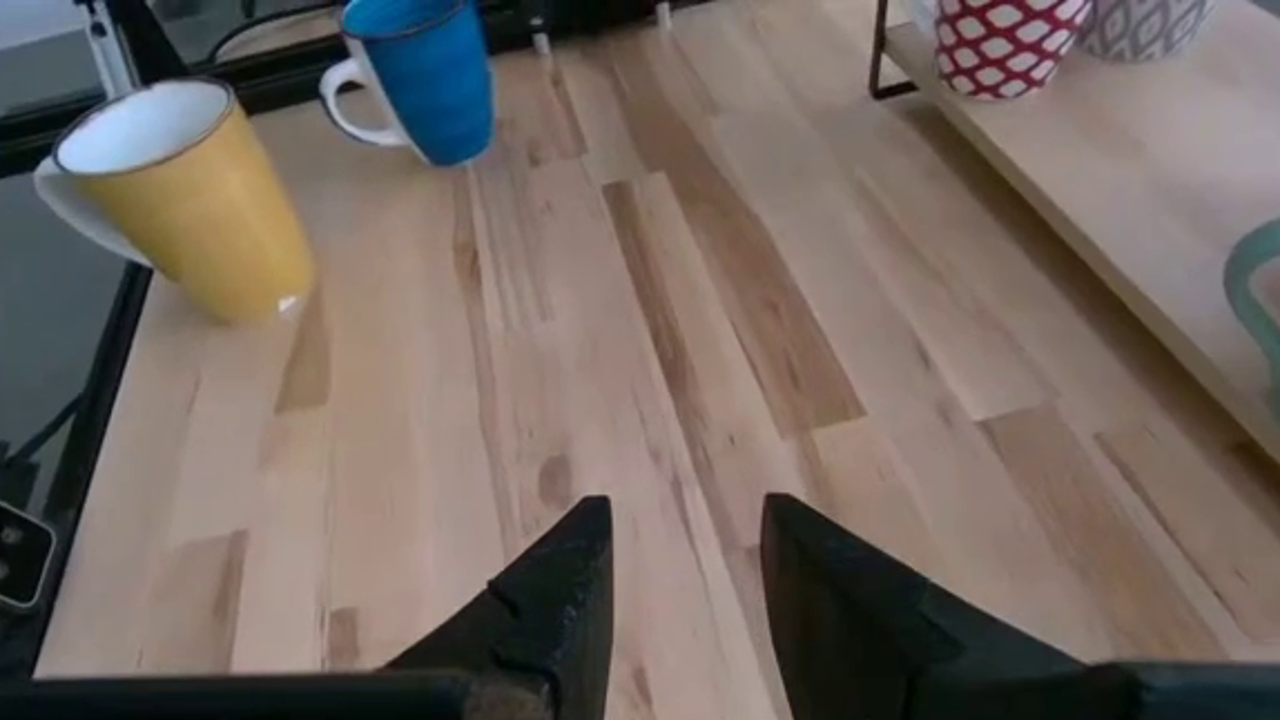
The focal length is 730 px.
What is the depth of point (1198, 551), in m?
0.287
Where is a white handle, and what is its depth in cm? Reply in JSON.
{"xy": [59, 190], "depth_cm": 39.6}
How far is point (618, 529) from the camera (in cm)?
33.0
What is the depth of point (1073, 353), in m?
0.353
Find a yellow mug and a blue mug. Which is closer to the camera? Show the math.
Yellow mug: at (157, 179), depth: about 36.2 cm
Blue mug: at (420, 65), depth: about 45.8 cm
Depths: 36.2 < 45.8
Closer: yellow mug
